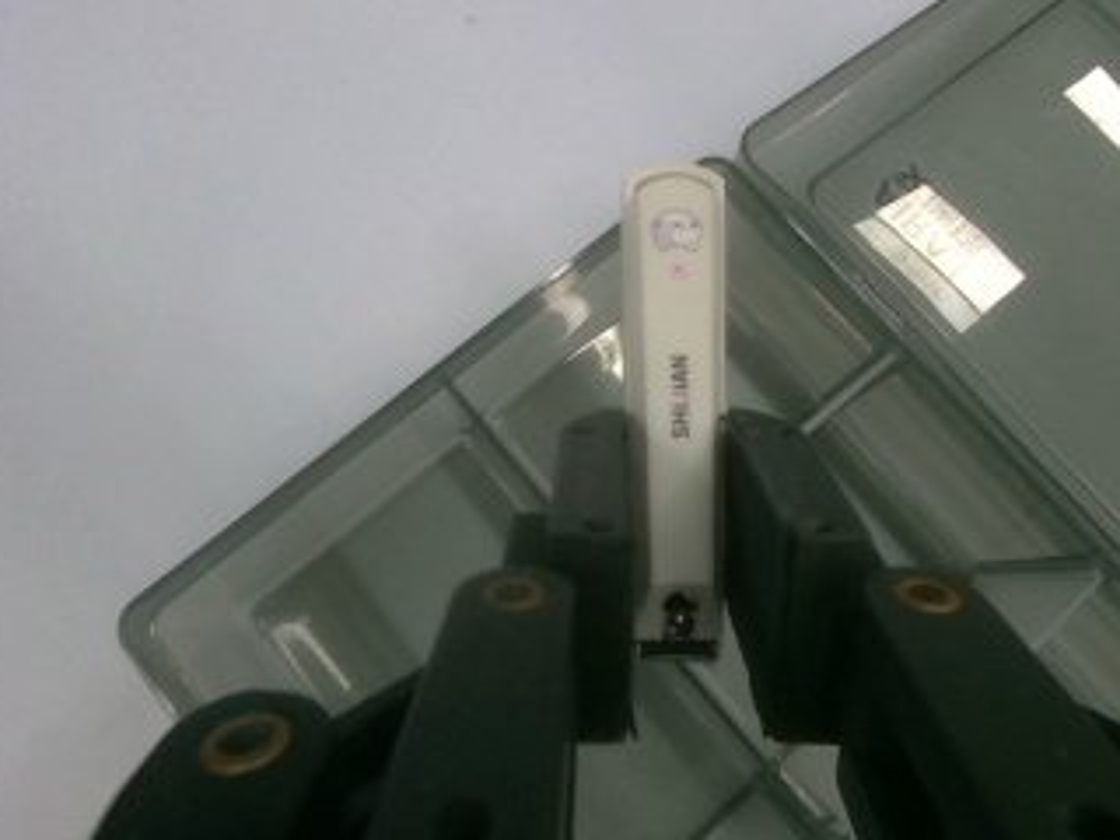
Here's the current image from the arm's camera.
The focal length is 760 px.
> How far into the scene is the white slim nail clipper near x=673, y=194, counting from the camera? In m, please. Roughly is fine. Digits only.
0.09
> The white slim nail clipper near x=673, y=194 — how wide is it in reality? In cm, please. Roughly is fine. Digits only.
1
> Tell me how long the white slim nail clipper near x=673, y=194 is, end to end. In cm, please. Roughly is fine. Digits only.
6
